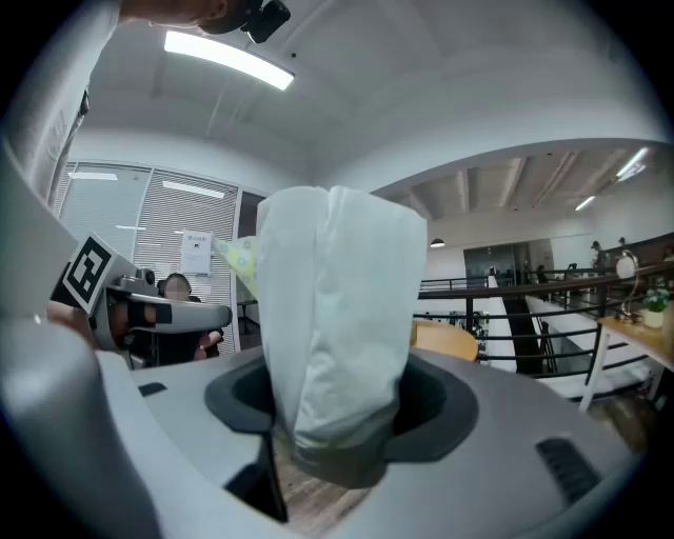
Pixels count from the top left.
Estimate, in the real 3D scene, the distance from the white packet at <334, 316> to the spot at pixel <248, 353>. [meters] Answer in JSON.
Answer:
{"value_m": 0.06}
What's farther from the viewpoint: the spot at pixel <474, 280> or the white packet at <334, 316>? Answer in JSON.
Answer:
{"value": "spot at pixel <474, 280>"}
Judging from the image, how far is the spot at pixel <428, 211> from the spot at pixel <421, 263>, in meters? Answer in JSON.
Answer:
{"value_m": 5.48}
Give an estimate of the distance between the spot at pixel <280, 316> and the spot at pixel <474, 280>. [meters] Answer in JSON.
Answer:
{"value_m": 5.64}
